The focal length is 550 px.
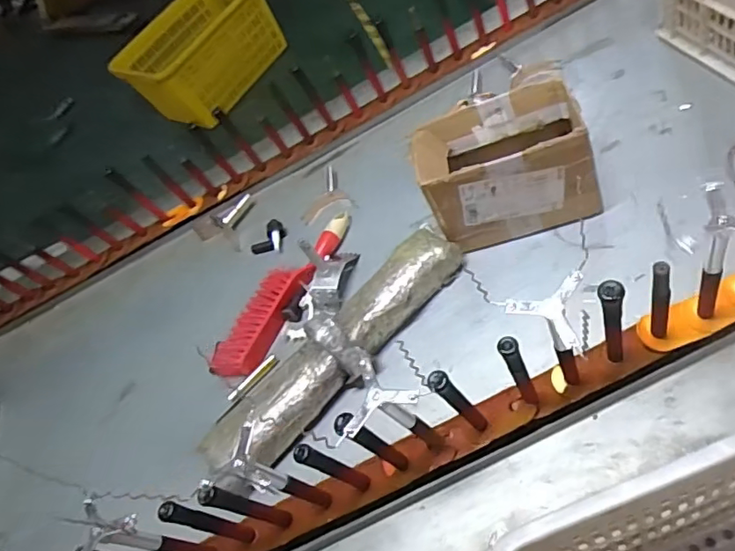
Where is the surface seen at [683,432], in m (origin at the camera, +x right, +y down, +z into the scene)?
(0.319, 0.159, 0.529)

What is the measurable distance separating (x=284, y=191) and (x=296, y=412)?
492 millimetres

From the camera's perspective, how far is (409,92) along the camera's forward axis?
1006 millimetres

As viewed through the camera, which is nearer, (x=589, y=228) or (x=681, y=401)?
(x=681, y=401)

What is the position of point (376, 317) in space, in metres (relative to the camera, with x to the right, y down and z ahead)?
(0.012, 0.055, 0.718)

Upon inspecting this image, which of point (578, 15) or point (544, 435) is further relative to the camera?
point (578, 15)

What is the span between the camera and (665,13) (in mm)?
818

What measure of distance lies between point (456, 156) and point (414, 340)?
0.26m

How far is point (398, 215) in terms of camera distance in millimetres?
927

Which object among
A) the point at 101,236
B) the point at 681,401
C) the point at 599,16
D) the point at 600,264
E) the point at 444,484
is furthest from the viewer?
the point at 101,236

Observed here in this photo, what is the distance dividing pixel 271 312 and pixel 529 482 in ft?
1.48

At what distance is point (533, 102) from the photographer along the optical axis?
700mm

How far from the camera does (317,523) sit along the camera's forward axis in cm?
64.3

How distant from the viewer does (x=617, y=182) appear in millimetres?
735

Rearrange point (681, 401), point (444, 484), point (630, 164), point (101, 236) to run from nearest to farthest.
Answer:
point (681, 401), point (444, 484), point (630, 164), point (101, 236)

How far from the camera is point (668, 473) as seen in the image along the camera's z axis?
429 mm

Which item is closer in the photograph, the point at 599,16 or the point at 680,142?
the point at 680,142

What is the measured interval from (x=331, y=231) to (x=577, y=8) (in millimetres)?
600

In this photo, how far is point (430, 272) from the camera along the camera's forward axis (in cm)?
73.3

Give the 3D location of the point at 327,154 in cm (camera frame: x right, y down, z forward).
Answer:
(-7.4, -22.9, 104.8)

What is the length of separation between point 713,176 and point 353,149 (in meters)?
0.58

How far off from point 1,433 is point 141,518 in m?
0.76

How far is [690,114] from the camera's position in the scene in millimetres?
731
